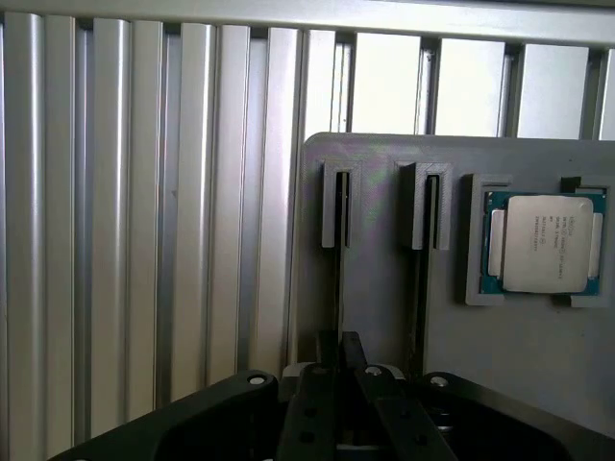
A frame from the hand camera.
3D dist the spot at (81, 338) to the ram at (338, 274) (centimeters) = 13.1
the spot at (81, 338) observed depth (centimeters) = 18.4
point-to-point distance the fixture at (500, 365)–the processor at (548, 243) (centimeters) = 6.2
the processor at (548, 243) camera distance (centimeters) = 15.9
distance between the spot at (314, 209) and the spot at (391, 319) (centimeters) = 6.2
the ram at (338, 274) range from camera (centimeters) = 16.8
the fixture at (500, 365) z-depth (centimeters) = 17.7
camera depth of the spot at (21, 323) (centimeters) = 18.1
